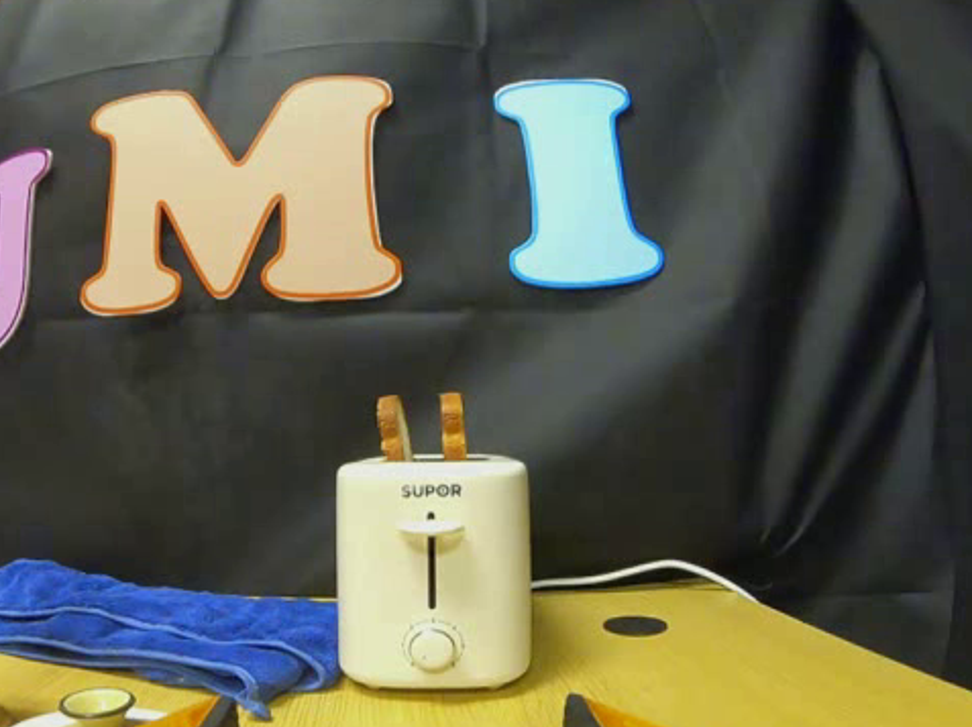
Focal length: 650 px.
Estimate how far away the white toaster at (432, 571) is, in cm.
44.2
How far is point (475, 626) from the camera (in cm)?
41.7
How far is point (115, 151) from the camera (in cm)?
79.6
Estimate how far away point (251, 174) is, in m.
0.80
